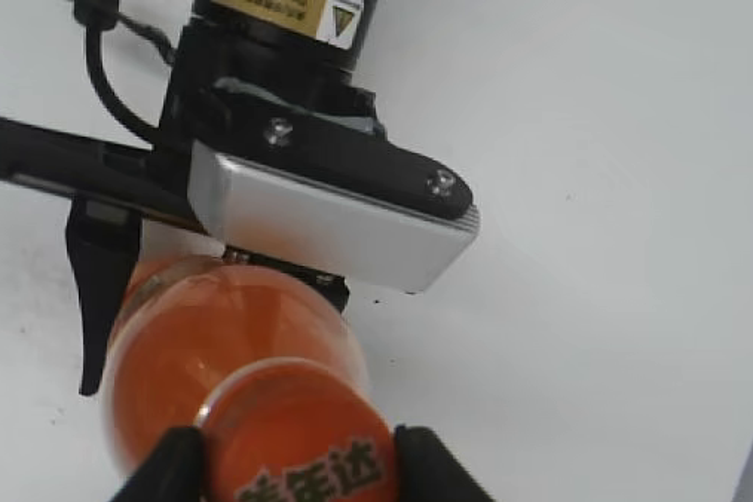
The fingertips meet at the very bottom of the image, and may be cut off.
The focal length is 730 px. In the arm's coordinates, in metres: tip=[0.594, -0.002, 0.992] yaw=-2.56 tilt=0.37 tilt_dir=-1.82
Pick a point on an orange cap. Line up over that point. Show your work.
Orange cap: pixel (299, 486)
Going straight down, the gripper lands at: (300, 483)
Gap right in the picture: about -0.006 m
Gap up in the picture: about 0.006 m
Picture right, in the arm's axes = (cos(yaw), sin(yaw)) = (cos(-2.56), sin(-2.56)) = (-0.836, -0.549)
Picture up, in the arm's axes = (-sin(yaw), cos(yaw)) = (0.549, -0.836)
Move = gap right * picture right + gap up * picture up = -0.006 * (-0.836, -0.549) + 0.006 * (0.549, -0.836) = (0.008, -0.002) m
New position = tip + move = (0.594, -0.002) + (0.008, -0.002) = (0.602, -0.004) m
Length of the move = sqrt(0.008^2 + (-0.002)^2) = 0.008 m
Lined up before the move (within 0.02 m)? 0.008 < 0.02, so yes
